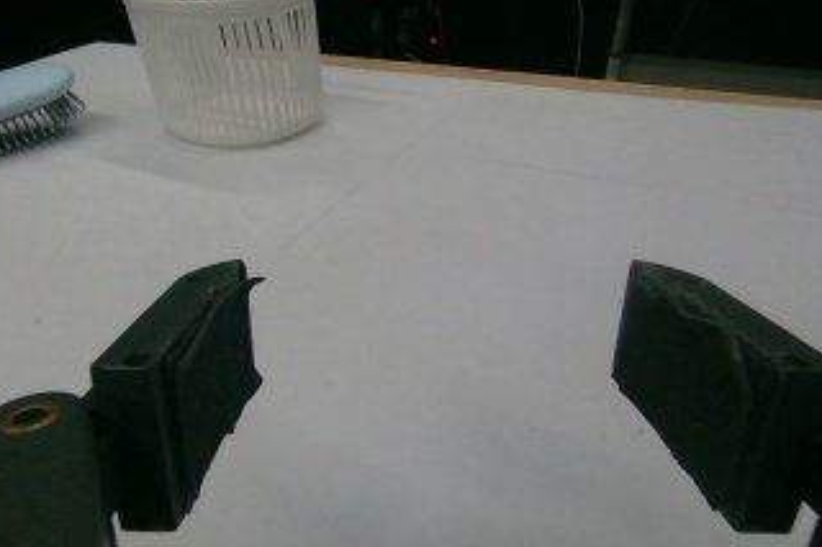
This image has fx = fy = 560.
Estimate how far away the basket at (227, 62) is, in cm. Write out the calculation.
True size ≈ 11.4 cm
Edges: (146, 67), (317, 51)
Size in the image = √((317 − 146)² + (67 − 51)²) = 172 px
Distance = focal length × true size / size in the image = 560 × 11.4 / 172 = 37.1 cm
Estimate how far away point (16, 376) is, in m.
0.212
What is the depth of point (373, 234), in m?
0.280
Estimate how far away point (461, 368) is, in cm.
20.2
